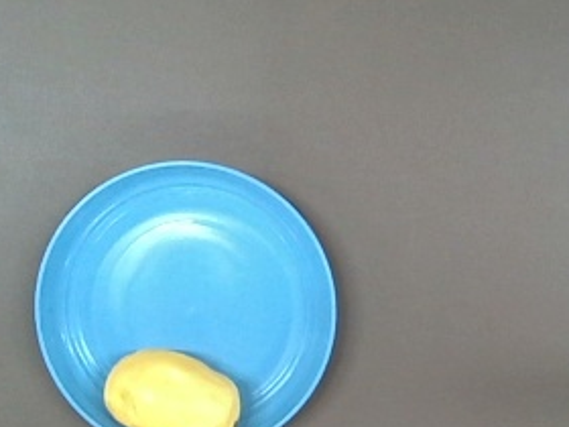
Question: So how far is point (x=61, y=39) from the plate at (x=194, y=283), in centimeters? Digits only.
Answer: 18.7

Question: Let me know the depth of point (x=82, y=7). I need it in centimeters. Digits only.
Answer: 55.8

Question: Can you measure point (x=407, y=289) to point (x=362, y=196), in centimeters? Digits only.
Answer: 7.2

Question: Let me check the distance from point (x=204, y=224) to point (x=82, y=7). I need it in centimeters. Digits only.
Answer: 16.7

